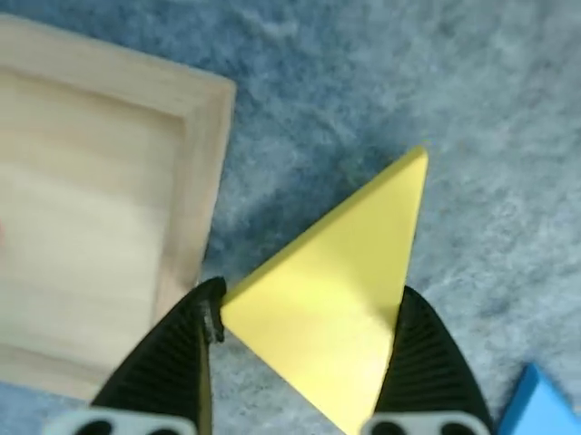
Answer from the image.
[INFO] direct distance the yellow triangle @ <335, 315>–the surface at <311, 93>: 0.06 m.
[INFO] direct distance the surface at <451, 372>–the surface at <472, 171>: 0.05 m.
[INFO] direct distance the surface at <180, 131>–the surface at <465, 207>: 0.08 m.
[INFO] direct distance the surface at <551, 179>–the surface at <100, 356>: 0.15 m.
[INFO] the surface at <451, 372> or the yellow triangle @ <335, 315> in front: The surface at <451, 372>.
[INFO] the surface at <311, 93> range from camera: 0.10 m.
